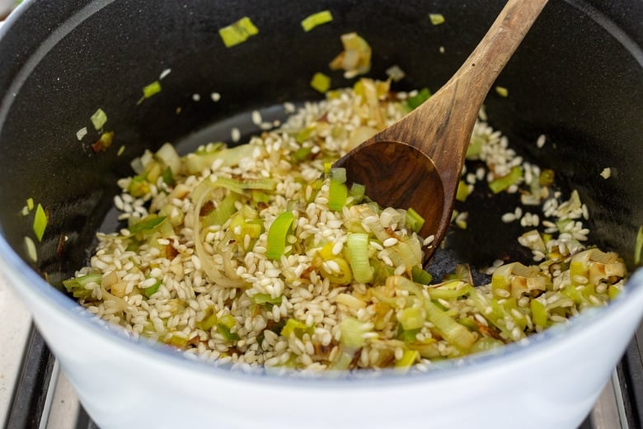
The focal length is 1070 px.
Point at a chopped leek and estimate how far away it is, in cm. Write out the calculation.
Location: (449, 327)
Edge pixels: (424, 304), (471, 346)
Apparent size = sqrt((471 - 424)**2 + (346 - 304)**2) = 63 px
True size ~ 2.6 cm
Depth = focal length * true size / apparent size = 1070 * 2.6 / 63 = 44.2 cm
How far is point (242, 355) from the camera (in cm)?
46.4
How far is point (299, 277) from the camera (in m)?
0.464
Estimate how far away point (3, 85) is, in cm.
44.7
